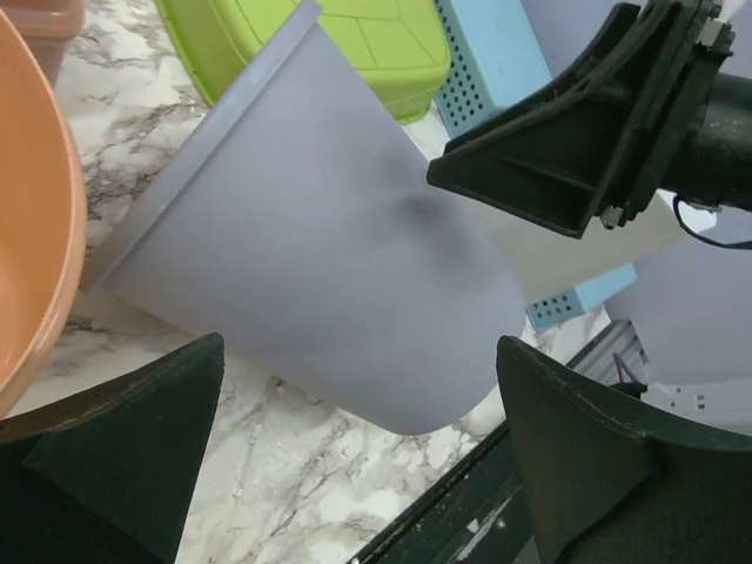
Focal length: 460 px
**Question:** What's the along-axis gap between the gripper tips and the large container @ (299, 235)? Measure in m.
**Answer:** Approx. 0.11 m.

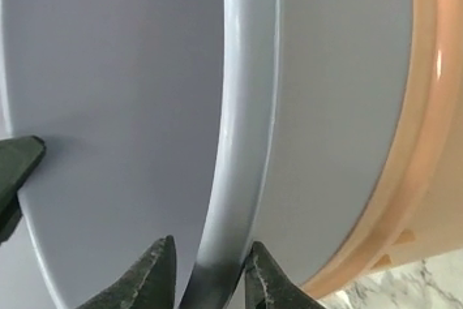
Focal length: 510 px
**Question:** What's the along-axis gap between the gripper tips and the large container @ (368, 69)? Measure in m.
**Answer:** Approx. 0.04 m.

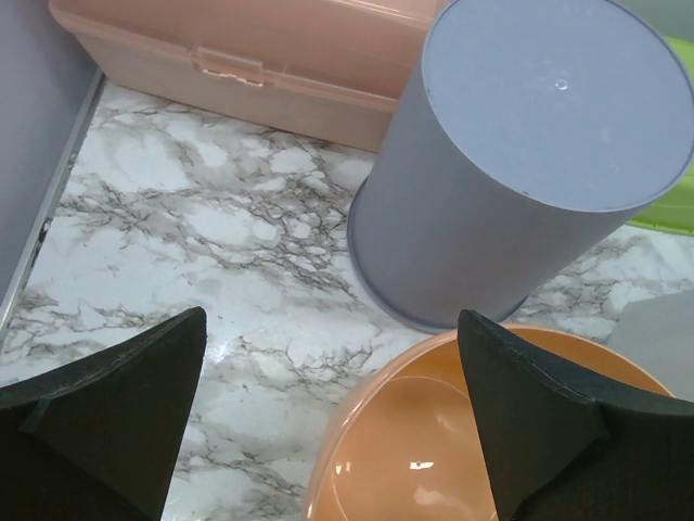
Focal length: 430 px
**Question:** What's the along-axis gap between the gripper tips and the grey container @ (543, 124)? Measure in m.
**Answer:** Approx. 0.16 m.

